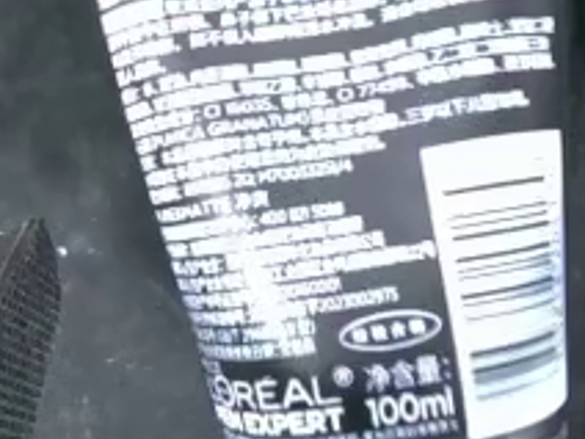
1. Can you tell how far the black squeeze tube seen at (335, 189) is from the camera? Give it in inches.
4.3 inches.
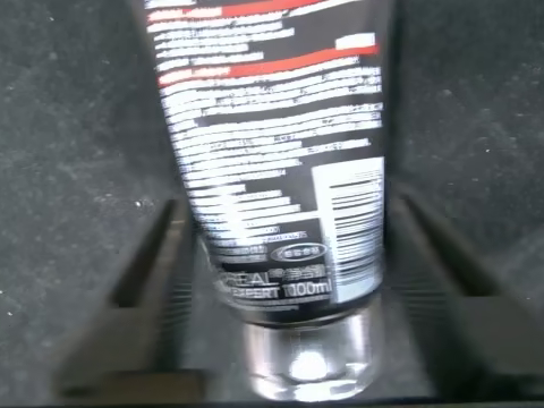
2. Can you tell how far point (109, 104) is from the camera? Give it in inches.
4.3 inches.
